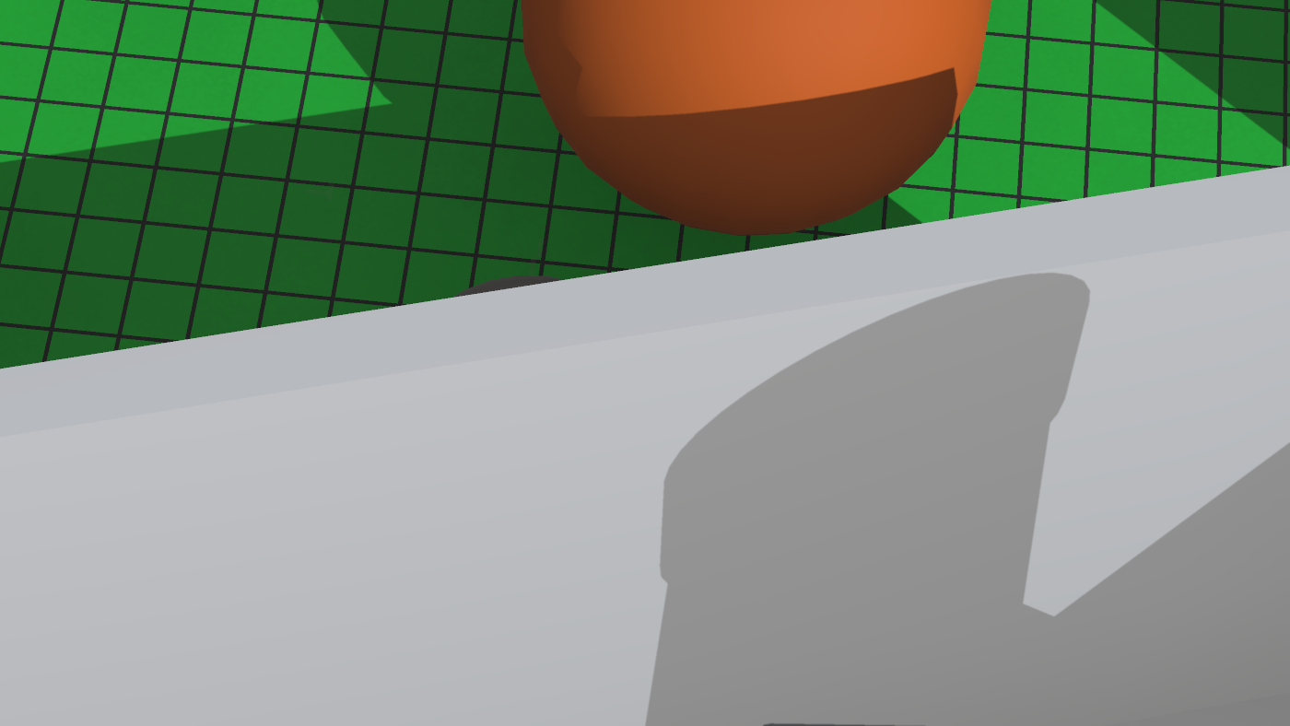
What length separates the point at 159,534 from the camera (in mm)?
342

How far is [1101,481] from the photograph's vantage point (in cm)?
37.4

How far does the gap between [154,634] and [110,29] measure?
156 millimetres

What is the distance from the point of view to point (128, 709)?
0.38 m

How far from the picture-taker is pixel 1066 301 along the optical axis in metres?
0.34

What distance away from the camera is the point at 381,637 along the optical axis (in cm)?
37.2

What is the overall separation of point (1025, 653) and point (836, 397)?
77 mm

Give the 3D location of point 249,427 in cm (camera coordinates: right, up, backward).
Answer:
(-3.9, -0.6, -32.8)

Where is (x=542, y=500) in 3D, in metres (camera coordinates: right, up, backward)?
(-0.011, -0.014, -0.352)

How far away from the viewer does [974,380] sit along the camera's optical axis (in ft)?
1.14

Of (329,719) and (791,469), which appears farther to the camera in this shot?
(329,719)

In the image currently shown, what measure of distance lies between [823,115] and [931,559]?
7.6 centimetres

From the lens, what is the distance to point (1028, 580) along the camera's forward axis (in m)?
0.39

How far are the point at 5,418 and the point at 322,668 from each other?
6.7cm

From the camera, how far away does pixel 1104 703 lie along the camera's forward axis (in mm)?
429

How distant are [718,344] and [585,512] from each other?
0.03m

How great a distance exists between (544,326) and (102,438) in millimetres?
44

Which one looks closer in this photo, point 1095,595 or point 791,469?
point 791,469

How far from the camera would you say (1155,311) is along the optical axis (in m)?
0.34

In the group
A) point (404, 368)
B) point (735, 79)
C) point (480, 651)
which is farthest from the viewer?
point (735, 79)

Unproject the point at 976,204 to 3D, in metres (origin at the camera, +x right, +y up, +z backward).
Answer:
(0.047, 0.023, -0.480)

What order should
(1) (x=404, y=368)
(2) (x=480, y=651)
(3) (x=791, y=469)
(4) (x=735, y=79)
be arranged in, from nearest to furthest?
(1) (x=404, y=368) → (3) (x=791, y=469) → (2) (x=480, y=651) → (4) (x=735, y=79)

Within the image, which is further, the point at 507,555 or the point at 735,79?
the point at 735,79
